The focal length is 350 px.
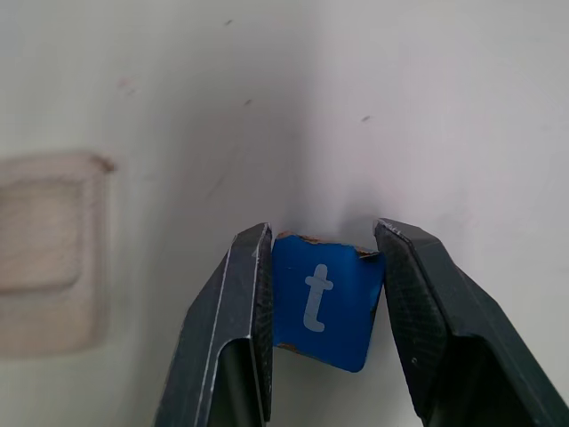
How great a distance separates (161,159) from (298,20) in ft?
0.211

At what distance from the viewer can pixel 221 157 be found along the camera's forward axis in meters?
0.111

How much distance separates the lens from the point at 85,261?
4.10 inches

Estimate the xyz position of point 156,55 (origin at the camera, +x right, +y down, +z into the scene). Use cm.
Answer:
(-4.2, -5.3, 11.7)

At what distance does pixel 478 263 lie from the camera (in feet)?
0.333

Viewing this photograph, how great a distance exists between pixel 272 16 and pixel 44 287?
0.367ft

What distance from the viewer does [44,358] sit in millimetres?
100

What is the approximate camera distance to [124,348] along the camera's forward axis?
0.329ft

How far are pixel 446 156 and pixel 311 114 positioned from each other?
0.143 feet

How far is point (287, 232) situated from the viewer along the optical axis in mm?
103

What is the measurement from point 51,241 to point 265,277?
0.070m

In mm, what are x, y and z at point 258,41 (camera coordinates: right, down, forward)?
(-7, -57, 115)

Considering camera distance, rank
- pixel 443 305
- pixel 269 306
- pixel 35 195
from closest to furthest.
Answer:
pixel 443 305, pixel 269 306, pixel 35 195

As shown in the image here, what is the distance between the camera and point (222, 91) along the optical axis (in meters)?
0.114

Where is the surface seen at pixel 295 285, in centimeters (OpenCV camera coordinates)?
(0.4, 1.9, 9.2)

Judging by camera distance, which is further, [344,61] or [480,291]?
[344,61]

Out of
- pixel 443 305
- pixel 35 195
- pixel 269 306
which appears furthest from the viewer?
pixel 35 195

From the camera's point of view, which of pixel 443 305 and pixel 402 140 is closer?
pixel 443 305

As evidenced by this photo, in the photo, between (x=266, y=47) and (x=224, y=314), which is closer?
(x=224, y=314)

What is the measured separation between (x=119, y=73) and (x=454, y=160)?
4.41 inches

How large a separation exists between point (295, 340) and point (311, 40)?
3.64 inches

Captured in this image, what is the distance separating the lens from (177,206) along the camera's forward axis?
0.357 ft

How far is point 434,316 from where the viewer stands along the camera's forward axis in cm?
6.2
